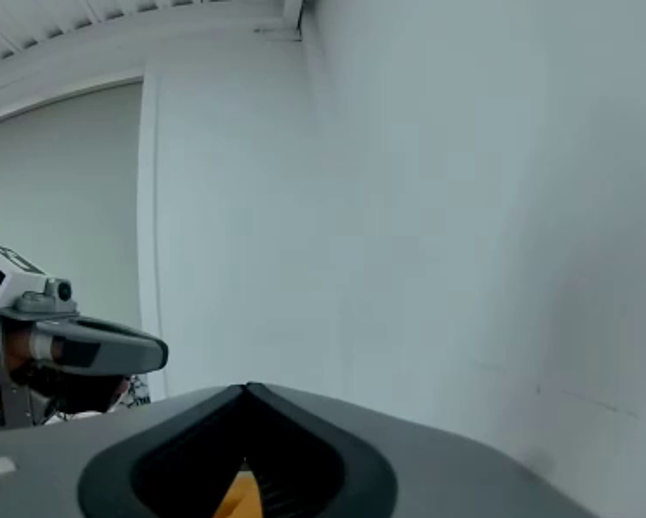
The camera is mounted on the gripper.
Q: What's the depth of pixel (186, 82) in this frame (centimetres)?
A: Along the camera's viewing axis, pixel (186, 82) is 125.9 centimetres out.
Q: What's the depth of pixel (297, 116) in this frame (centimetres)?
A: Along the camera's viewing axis, pixel (297, 116) is 141.8 centimetres out.
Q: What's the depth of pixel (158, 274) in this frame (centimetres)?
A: Along the camera's viewing axis, pixel (158, 274) is 118.4 centimetres out.
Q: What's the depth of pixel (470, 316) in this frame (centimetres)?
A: Along the camera's viewing axis, pixel (470, 316) is 61.0 centimetres out.
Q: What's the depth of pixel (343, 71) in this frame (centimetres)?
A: Along the camera's viewing axis, pixel (343, 71) is 115.3 centimetres out.
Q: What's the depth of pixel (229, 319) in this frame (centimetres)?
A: Along the camera's viewing axis, pixel (229, 319) is 127.4 centimetres out.
